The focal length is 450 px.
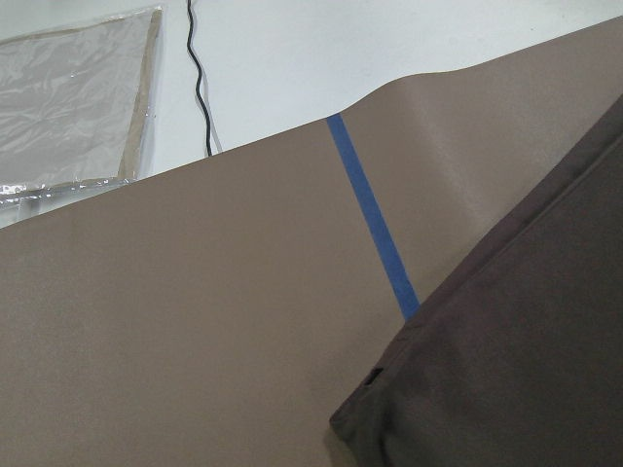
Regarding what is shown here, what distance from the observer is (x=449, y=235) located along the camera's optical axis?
25.4 cm

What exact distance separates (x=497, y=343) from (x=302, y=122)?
304mm

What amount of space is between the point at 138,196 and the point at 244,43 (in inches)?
11.60

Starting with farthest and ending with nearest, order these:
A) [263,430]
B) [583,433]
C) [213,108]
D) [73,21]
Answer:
[73,21] → [213,108] → [263,430] → [583,433]

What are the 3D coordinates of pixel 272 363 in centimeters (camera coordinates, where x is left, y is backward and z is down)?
(2.1, -24.0, 6.8)

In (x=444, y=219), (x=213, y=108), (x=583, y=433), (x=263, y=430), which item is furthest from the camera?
(x=213, y=108)

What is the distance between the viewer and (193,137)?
18.62 inches

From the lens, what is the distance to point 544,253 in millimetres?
237

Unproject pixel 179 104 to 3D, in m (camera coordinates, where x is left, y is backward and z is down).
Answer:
(0.146, -0.500, -0.146)

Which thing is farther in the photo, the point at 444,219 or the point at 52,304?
the point at 52,304

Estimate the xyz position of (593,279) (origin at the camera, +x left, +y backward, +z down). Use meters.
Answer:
(-0.140, -0.225, 0.022)

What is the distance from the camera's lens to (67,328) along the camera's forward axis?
0.276m

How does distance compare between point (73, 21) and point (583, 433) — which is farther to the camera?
point (73, 21)

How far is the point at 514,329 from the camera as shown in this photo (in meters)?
0.221

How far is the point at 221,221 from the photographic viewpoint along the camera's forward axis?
291 mm

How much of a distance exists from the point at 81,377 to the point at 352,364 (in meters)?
0.156

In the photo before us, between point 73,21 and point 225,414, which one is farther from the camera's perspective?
point 73,21

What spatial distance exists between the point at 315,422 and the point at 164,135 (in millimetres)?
364

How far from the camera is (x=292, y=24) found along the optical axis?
0.529 m

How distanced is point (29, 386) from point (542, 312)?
0.285 m

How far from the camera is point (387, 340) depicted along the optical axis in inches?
9.21

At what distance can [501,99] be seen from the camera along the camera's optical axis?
0.291m

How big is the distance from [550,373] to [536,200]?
0.095 meters
